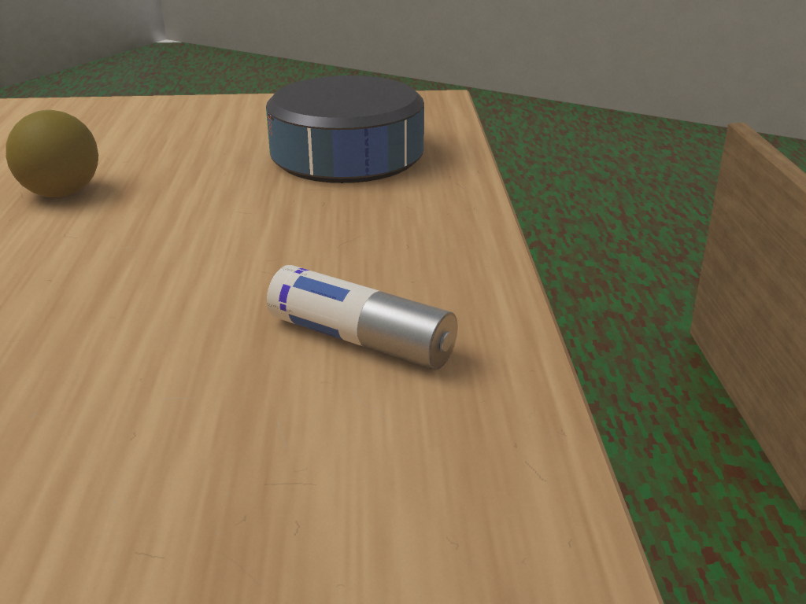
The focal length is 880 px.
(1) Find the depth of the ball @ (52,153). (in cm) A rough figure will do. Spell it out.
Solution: forty-two centimetres
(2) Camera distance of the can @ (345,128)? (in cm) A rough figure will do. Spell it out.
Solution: forty-four centimetres
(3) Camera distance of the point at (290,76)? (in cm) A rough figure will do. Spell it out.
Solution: four hundred six centimetres
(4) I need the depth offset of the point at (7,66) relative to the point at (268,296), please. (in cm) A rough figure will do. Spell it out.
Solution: three hundred fifty-nine centimetres
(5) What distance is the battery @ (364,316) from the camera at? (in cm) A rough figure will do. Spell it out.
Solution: thirty-one centimetres
